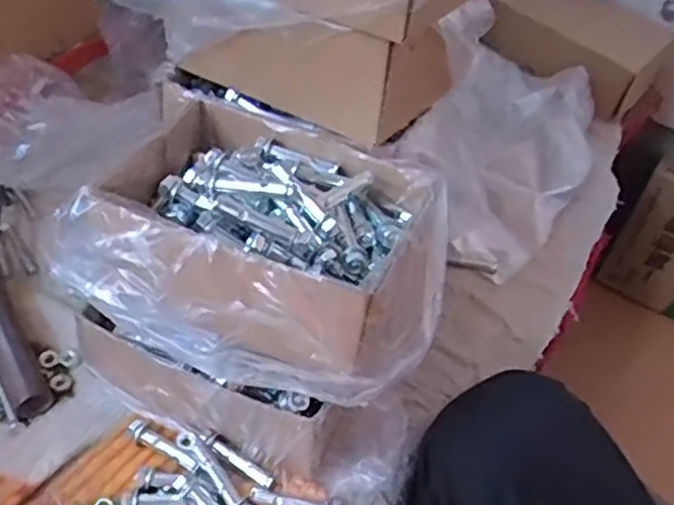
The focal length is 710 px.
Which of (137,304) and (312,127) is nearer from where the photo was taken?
(137,304)

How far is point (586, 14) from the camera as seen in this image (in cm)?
78.9

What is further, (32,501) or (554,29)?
(554,29)

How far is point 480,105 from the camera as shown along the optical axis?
0.754m

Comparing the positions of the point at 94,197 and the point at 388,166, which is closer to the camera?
the point at 94,197

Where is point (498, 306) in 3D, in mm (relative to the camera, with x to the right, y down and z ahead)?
(133, 44, 585)

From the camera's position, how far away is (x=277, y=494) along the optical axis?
17.41 inches

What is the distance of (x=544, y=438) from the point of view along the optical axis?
42.8 centimetres

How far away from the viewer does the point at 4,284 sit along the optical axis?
0.522 metres

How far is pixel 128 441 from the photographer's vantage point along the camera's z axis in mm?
463

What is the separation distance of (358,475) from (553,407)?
5.13 inches

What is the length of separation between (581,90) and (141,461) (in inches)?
22.37

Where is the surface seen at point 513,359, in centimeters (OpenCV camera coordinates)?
(14.0, 8.5, 56.3)

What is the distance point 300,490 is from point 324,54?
270 mm

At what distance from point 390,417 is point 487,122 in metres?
0.406

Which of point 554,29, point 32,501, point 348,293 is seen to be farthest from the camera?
point 554,29

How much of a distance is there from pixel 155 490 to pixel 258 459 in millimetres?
65

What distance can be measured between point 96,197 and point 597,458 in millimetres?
329

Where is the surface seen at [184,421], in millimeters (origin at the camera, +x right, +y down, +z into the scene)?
(-100, 111, 467)

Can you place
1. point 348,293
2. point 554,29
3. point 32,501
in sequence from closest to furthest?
point 348,293 → point 32,501 → point 554,29

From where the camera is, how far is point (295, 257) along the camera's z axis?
0.406 m

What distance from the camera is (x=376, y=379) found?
1.289ft

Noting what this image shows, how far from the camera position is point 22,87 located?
629 millimetres
